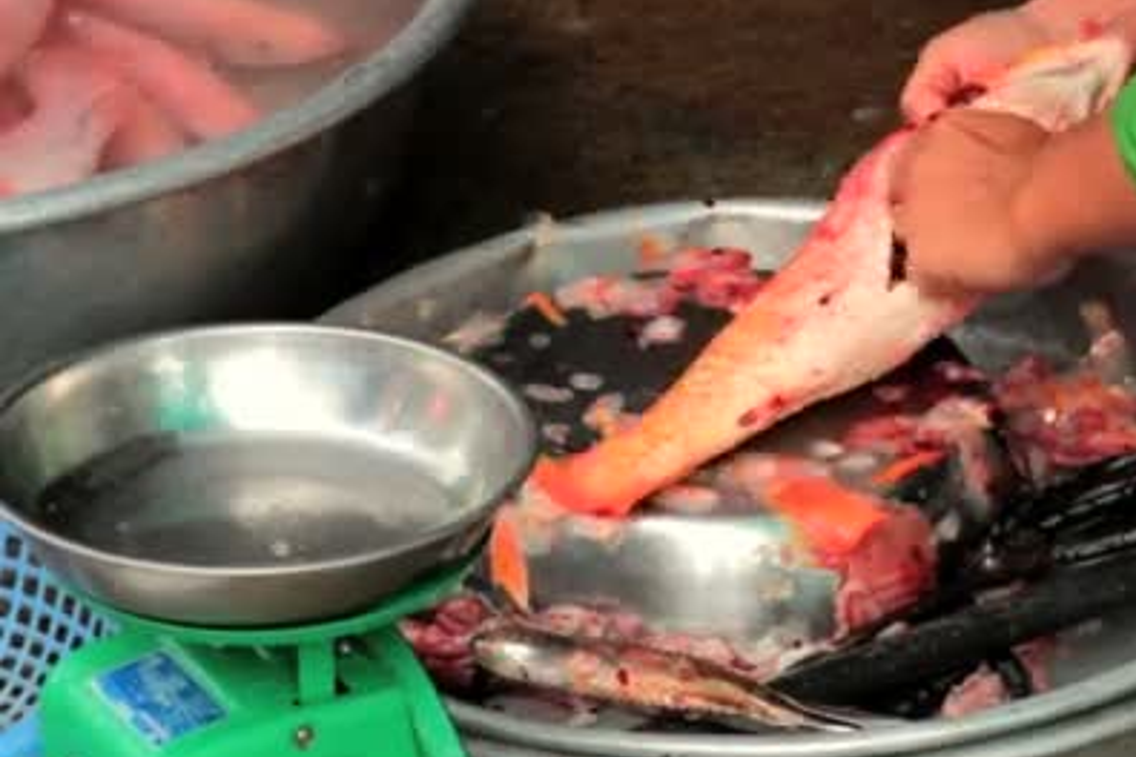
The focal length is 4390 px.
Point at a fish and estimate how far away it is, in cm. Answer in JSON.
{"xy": [819, 311], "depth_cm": 233.4}
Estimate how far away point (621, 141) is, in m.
2.95
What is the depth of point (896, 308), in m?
2.33
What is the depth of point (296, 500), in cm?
202.2
